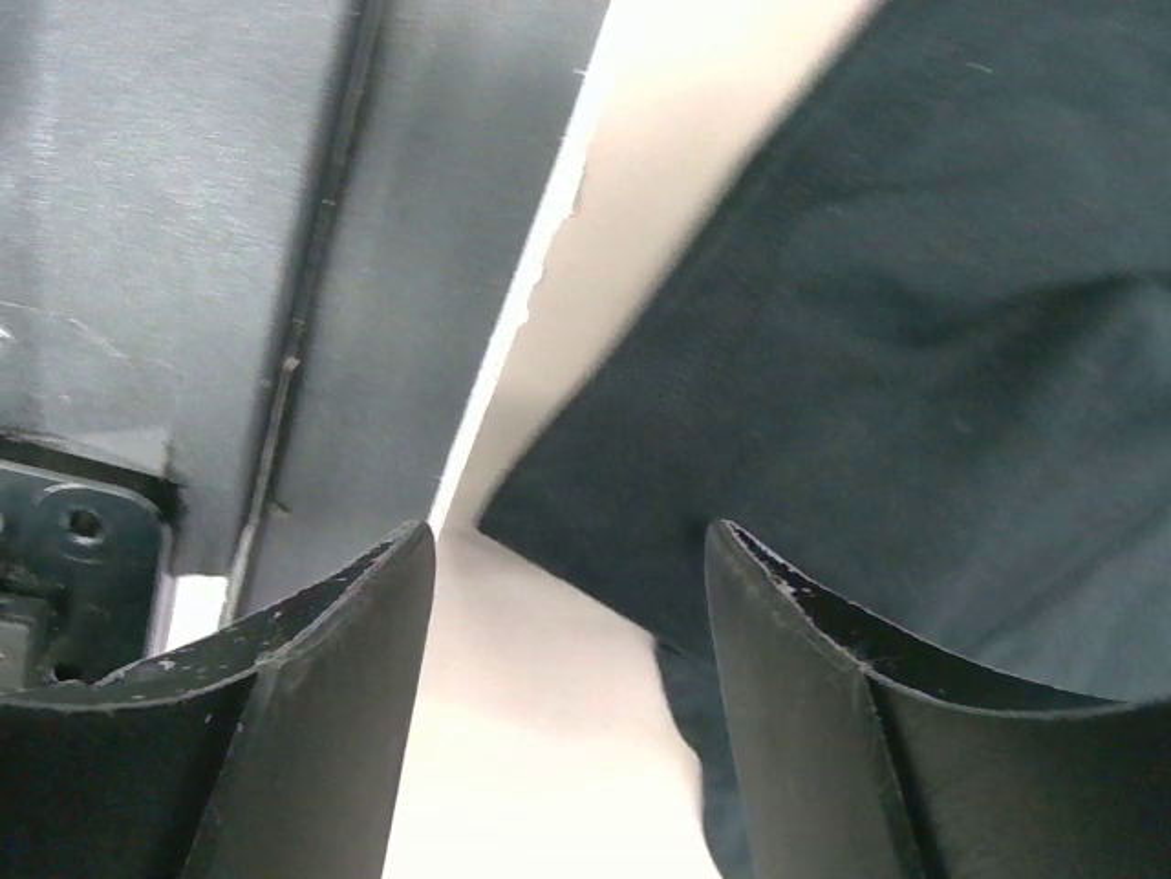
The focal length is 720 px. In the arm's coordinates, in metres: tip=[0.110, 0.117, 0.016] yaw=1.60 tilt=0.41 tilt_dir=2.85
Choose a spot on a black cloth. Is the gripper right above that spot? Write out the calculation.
Black cloth: at (901, 365)
Going straight down, the gripper lands at: (558, 501)
Error right in the image ≈ 0.076 m
Error up in the image ≈ 0.031 m
Image right, in the arm's axes = (cos(yaw), sin(yaw)) = (cos(1.60), sin(1.60)) = (-0.029, 1.000)
Image up, in the arm's axes = (-sin(yaw), cos(yaw)) = (-1.000, -0.029)
Move = error right * image right + error up * image up = 0.076 * (-0.029, 1.000) + 0.031 * (-1.000, -0.029) = (-0.033, 0.075) m
Target = tip + move = (0.110, 0.117) + (-0.033, 0.075) = (0.077, 0.192) m
Length of the move = sqrt((-0.033)^2 + 0.075^2) = 0.082 m
Lined up (within 0.02 m)? 0.082 >= 0.02, so no
